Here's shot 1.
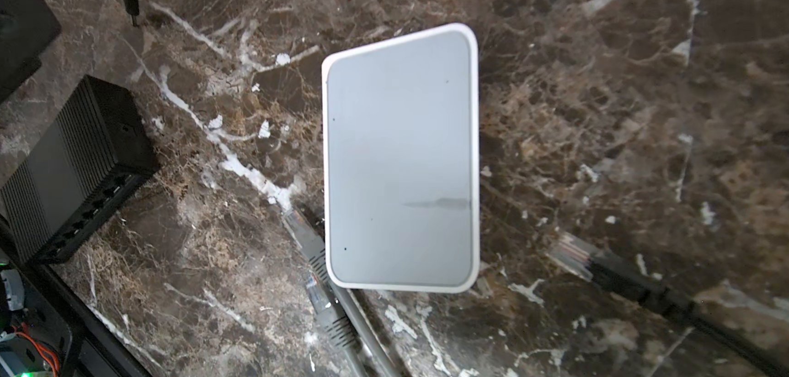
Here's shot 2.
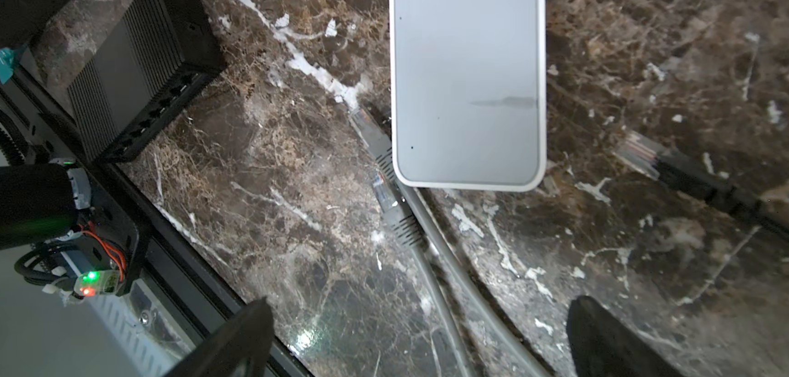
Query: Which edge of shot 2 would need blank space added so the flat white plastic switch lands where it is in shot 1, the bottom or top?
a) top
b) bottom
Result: a
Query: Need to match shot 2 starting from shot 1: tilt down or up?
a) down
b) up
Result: a
